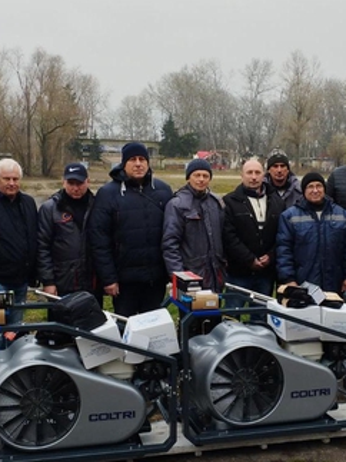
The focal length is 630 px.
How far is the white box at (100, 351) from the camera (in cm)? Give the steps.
Opposite edges: (103, 312), (120, 358)
True size ≈ 25.1 cm
Apparent size = √((120 - 103)² + (358 - 312)²) = 49 px
Distance from the camera = focal length · true size / apparent size = 630 · 25.1 / 49 = 322.7 cm
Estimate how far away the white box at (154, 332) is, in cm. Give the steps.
Opposite edges: (123, 341), (175, 327)
True size ≈ 29.3 cm
Apparent size = √((175 - 123)² + (341 - 327)²) = 54 px
Distance from the camera = focal length · true size / apparent size = 630 · 29.3 / 54 = 341.8 cm
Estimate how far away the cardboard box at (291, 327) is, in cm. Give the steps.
Opposite edges: (267, 321), (320, 321)
True size ≈ 30.7 cm
Apparent size = 320 - 267 = 53 px
Distance from the camera = focal length · true size / apparent size = 630 · 30.7 / 53 = 364.9 cm
